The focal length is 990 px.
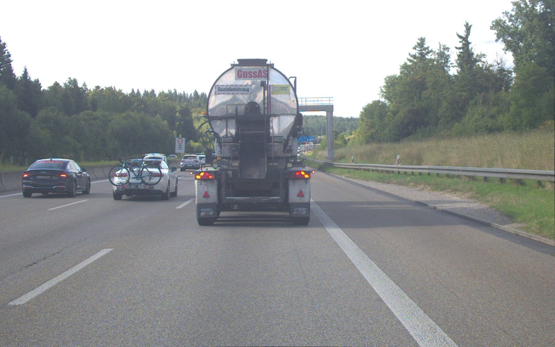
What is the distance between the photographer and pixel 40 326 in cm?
885

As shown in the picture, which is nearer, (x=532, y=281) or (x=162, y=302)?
(x=162, y=302)

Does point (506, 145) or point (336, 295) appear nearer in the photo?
point (336, 295)

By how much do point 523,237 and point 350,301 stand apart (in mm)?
9018

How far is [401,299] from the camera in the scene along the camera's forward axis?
1056cm

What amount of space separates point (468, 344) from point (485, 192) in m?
25.0

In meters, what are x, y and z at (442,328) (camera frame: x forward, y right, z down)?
(8.74, 1.47, 1.39)

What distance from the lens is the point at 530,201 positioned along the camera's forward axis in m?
25.2

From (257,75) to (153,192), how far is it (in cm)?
1131

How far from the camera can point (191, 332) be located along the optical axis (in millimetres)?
8410

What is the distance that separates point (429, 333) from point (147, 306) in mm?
3004

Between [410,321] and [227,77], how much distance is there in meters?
12.6

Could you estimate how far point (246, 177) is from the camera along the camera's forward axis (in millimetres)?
20505

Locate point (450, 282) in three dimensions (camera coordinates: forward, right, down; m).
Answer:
(11.93, 2.10, 1.35)

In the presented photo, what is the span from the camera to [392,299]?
1059 cm

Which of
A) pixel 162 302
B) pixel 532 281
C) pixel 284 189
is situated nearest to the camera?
pixel 162 302

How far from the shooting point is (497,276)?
41.0ft

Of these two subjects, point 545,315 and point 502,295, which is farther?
point 502,295

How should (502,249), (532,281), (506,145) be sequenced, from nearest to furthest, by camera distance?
1. (532,281)
2. (502,249)
3. (506,145)

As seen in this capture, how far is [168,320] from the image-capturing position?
9.05 meters

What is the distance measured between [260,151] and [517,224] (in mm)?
5694

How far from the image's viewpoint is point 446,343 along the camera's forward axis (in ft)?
26.5

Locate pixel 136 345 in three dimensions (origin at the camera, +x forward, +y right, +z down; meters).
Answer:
(8.02, -1.13, 1.41)
